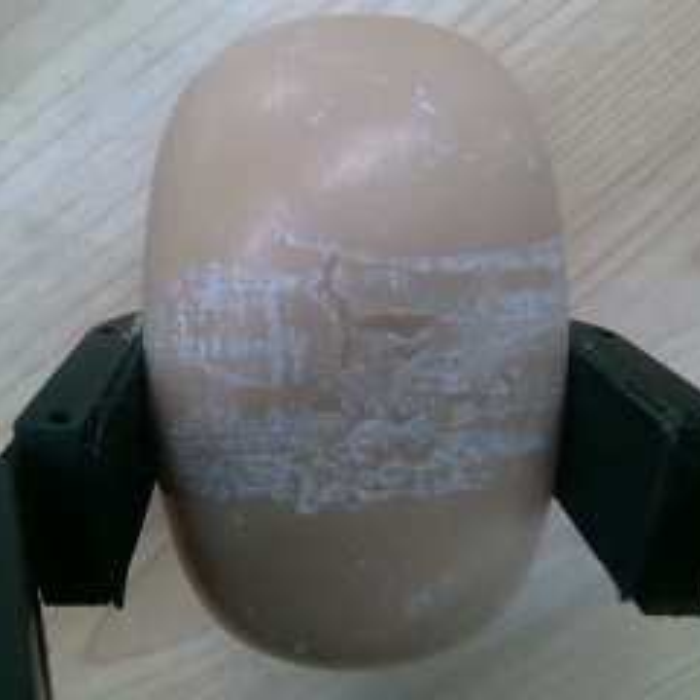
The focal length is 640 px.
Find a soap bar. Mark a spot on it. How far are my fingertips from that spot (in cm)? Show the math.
Where the fingertips would meet: pixel (339, 361), depth ≈ 11.2 cm
Soap bar: pixel (354, 310), depth ≈ 6.5 cm
Forward = object depth - fingertip depth = 6.5 - 11.2 = -4.7 cm
Right of the fingertips ≈ -0.3 cm
Down from the fingertips ≈ -0.6 cm
Total distance = sqrt(forward^2 + right^2 + down^2) = sqrt((-4.7)^2 + (-0.3)^2 + (-0.6)^2) = 4.7 cm
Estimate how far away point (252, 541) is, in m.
0.073
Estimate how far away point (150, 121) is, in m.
0.118
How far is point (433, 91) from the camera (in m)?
0.067
